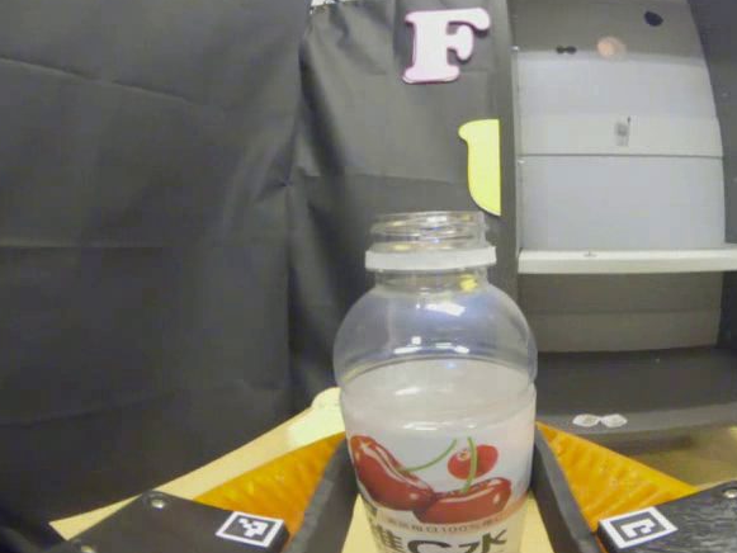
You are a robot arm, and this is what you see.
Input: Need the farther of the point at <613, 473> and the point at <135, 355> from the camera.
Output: The point at <135, 355> sits farther back.
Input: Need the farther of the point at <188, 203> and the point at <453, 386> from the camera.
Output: The point at <188, 203> sits farther back.
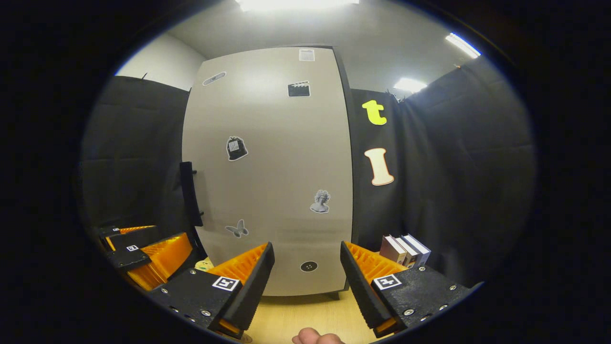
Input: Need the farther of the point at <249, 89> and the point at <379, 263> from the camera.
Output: The point at <249, 89> sits farther back.
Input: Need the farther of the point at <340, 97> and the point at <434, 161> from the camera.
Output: The point at <434, 161> sits farther back.
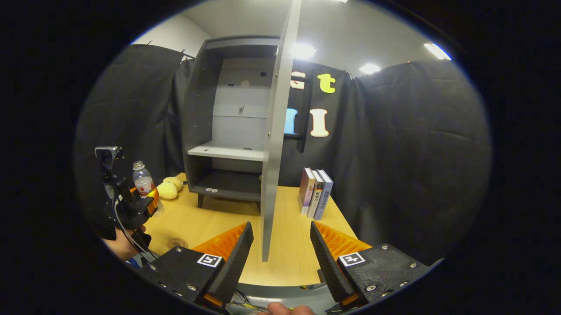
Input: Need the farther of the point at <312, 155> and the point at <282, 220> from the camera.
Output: The point at <312, 155> sits farther back.
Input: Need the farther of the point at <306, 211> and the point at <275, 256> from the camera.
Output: The point at <306, 211> sits farther back.
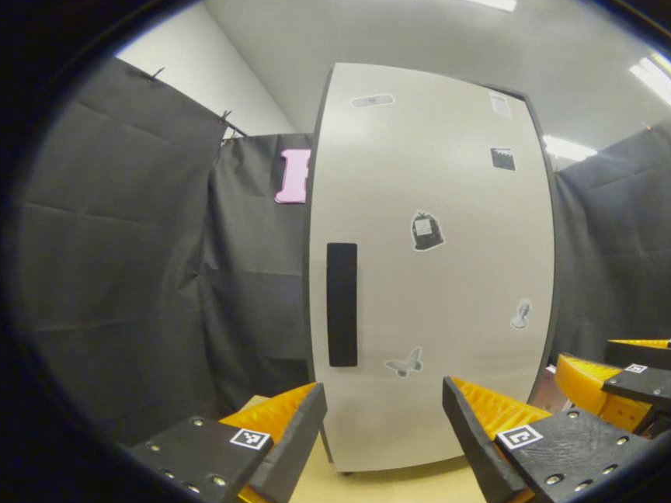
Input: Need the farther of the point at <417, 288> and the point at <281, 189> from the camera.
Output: The point at <281, 189> sits farther back.
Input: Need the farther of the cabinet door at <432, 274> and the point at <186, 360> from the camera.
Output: The point at <186, 360> sits farther back.
